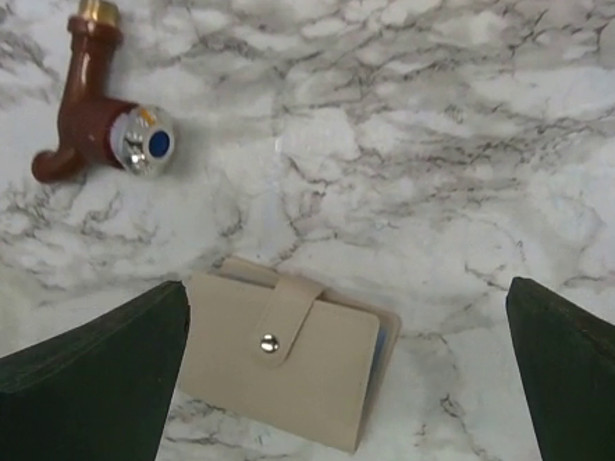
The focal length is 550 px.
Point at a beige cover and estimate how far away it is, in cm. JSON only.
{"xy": [304, 389], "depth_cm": 28.3}
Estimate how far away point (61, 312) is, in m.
0.33
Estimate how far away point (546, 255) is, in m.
0.28
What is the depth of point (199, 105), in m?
0.31
